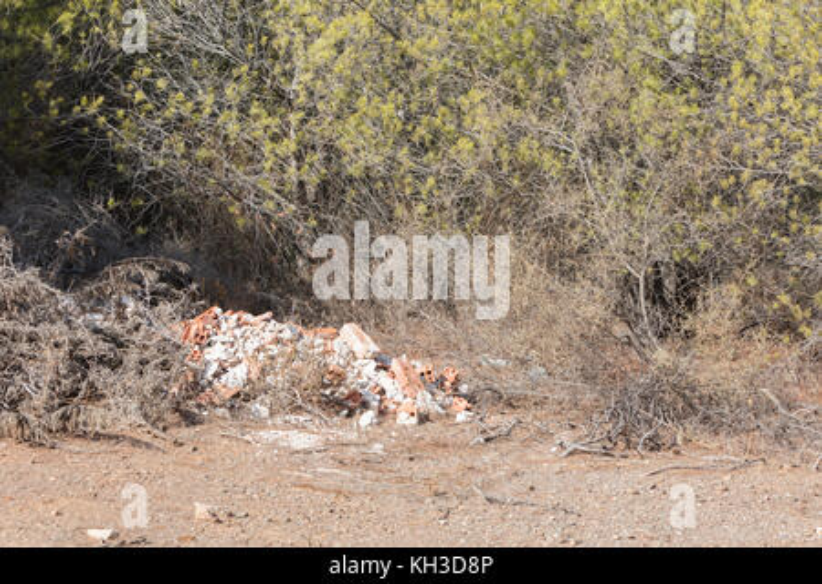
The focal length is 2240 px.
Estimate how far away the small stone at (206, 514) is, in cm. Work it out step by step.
Endpoints: (193, 516), (222, 521)
Physical size: about 13.7 cm
Size in pixels = sqrt((222 - 193)^2 + (521 - 516)^2) = 29 px
Distance = focal length * physical size / size in pixels = 2240 * 13.7 / 29 = 1058.2 cm
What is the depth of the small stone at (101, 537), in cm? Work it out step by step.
Endpoints: (86, 534), (116, 534)
Physical size: about 13.3 cm
Size in pixels = 116 - 86 = 30 px
Distance = focal length * physical size / size in pixels = 2240 * 13.3 / 30 = 993.1 cm
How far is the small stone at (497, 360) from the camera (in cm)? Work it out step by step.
Endpoints: (480, 357), (510, 364)
Physical size: about 22.1 cm
Size in pixels = sqrt((510 - 480)^2 + (364 - 357)^2) = 31 px
Distance = focal length * physical size / size in pixels = 2240 * 22.1 / 31 = 1596.9 cm
